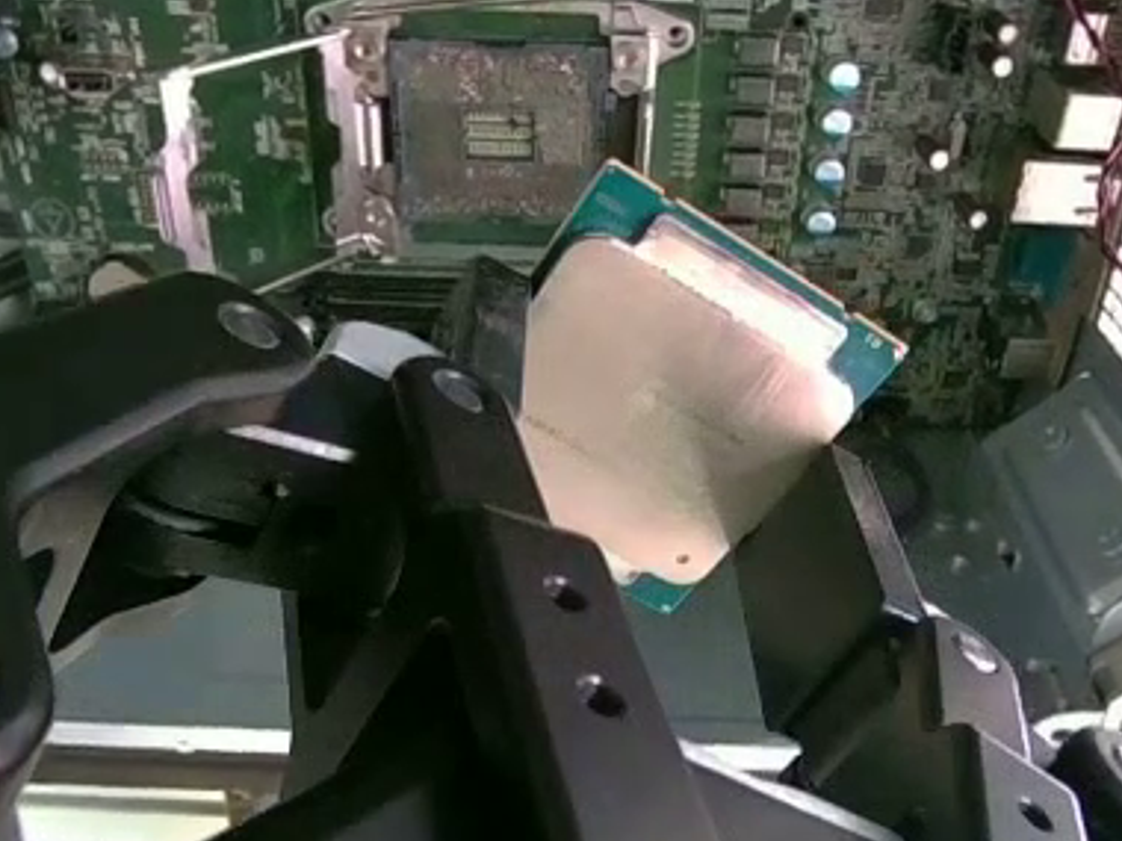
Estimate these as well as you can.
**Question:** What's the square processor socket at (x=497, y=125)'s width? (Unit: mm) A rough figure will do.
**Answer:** 59 millimeters

